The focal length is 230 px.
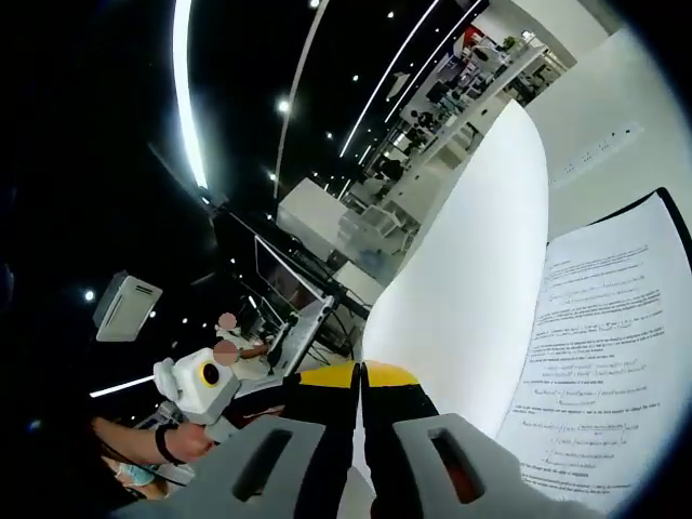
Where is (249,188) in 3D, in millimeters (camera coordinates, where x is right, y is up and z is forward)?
(-1910, 1374, 3676)

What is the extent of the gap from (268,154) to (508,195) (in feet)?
12.744

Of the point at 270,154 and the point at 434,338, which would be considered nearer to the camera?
the point at 434,338

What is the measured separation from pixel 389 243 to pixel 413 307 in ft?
10.627

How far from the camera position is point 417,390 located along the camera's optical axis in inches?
3.13

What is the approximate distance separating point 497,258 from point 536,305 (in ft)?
0.447

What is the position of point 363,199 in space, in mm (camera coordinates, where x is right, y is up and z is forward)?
(199, 1389, 4756)

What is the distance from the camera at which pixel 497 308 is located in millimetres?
232

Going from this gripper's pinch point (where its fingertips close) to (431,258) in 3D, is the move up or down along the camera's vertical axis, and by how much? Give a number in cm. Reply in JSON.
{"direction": "up", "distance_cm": 7.5}

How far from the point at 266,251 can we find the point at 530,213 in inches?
22.54

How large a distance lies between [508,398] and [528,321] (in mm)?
79

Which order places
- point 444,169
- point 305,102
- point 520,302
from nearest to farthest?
point 520,302 → point 444,169 → point 305,102

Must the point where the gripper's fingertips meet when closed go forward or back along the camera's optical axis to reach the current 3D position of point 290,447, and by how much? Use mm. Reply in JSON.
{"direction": "back", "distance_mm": 82}

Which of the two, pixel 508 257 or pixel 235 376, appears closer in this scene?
pixel 235 376

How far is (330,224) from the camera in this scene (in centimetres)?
451.4

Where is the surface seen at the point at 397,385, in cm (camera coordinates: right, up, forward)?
(1.8, -5.0, 8.4)

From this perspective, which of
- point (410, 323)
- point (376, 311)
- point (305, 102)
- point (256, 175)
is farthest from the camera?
point (256, 175)

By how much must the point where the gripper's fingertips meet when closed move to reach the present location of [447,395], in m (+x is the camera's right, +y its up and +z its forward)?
(0.100, -0.085, 0.086)

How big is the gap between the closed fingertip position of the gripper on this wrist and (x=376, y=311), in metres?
0.509

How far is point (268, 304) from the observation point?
1453mm

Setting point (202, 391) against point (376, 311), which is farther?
point (376, 311)

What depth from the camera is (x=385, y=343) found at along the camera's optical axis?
0.448m

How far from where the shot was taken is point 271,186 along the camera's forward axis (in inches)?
163.03

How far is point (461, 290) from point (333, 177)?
524.7 centimetres

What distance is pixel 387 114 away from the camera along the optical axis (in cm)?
447.4

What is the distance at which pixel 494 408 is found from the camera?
143 millimetres

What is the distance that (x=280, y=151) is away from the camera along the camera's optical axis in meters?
3.402
